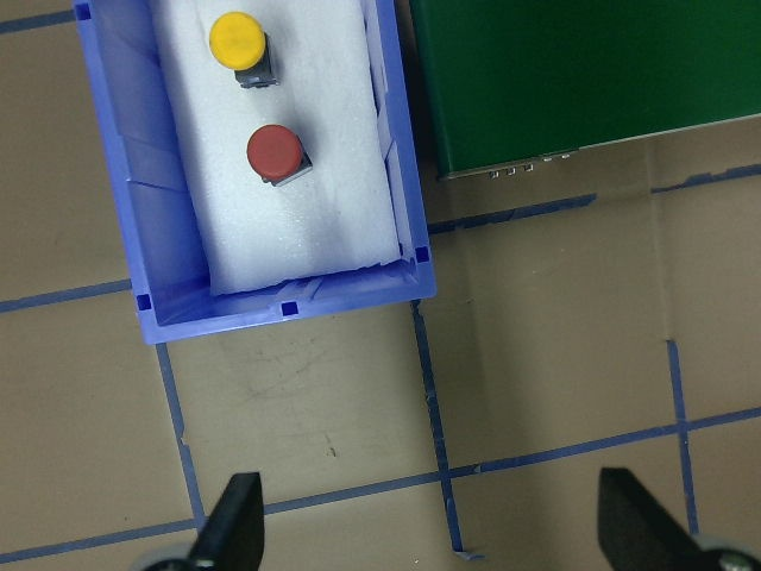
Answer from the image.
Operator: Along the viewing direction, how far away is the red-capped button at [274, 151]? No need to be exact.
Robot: 39 centimeters.
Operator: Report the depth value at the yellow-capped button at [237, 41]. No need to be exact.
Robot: 38 centimeters.
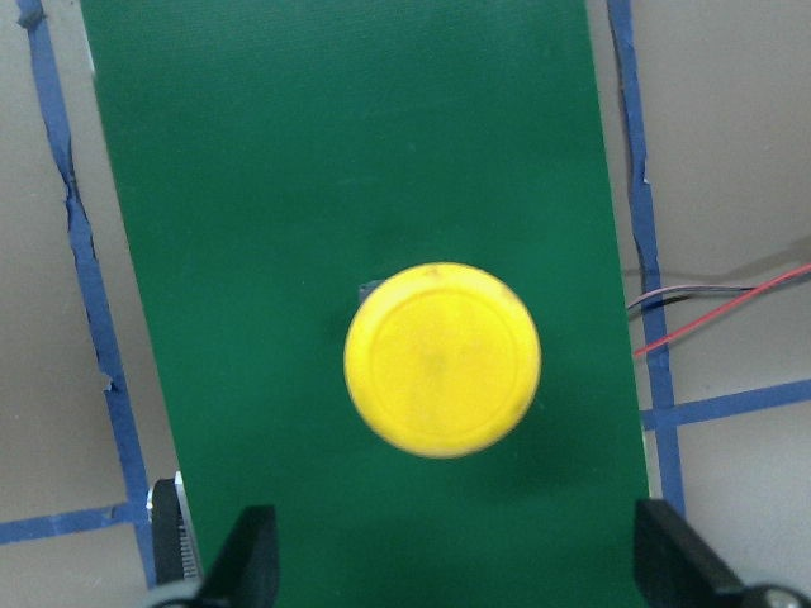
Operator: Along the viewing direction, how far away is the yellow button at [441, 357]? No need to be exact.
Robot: 15 centimeters.
